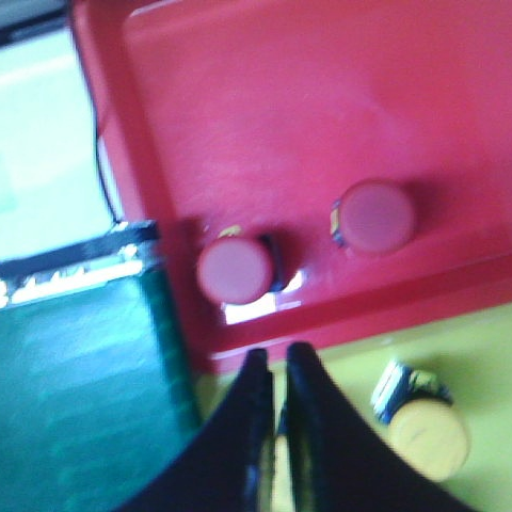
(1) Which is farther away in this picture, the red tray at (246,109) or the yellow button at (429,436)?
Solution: red tray
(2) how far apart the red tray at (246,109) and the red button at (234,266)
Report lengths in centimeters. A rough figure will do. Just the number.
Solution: 12
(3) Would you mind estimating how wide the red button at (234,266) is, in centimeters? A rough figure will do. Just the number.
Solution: 4
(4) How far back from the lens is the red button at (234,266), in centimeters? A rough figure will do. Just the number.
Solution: 26
